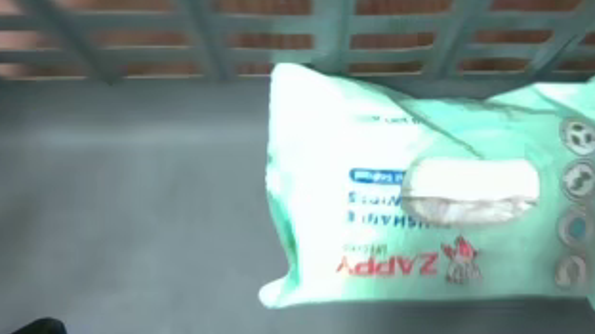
is there a wipes pack here
Yes.
In this photo, does the point at (300, 310) lie less than 10 centimetres from the point the shot was taken from?
No.
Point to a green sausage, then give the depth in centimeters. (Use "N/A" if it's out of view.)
N/A
